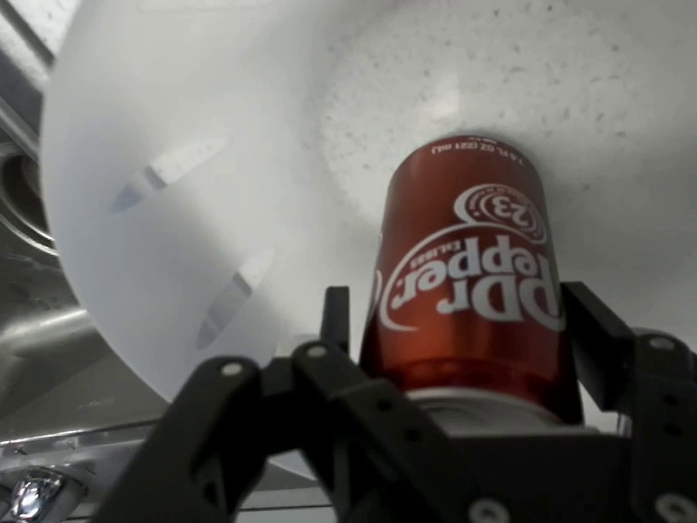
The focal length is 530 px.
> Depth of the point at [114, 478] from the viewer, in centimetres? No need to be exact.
45 centimetres.
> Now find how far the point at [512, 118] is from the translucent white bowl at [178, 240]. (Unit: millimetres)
118 millimetres.
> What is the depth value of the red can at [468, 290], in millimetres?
135 millimetres.
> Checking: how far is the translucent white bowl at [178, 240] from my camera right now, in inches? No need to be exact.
7 inches.
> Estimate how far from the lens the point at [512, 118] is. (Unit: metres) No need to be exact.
0.18 metres.
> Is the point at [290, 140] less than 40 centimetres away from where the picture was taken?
Yep.
